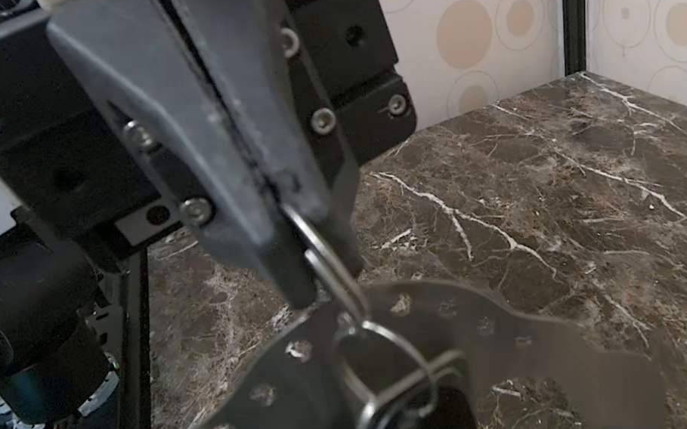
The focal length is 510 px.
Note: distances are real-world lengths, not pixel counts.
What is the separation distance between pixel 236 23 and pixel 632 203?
49.8cm

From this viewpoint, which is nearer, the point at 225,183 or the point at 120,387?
the point at 225,183

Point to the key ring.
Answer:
[361, 320]

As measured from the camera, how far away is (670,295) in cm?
37.7

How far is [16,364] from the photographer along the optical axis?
410mm

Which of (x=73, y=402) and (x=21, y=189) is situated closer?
(x=21, y=189)

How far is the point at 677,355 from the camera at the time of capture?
0.34m

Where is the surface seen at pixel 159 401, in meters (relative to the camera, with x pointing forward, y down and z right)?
(0.464, 0.136, -0.136)

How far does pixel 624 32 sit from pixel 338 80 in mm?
764

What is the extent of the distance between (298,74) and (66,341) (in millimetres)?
372

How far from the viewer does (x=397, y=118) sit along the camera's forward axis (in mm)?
163

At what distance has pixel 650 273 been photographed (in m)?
0.40

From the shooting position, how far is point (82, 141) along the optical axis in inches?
5.60

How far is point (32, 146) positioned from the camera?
0.14m

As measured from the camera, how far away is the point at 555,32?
83.4 centimetres

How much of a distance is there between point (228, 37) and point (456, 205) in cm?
48.8

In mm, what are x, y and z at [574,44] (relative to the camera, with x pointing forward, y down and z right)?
(820, -284, 410)

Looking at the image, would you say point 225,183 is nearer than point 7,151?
Yes
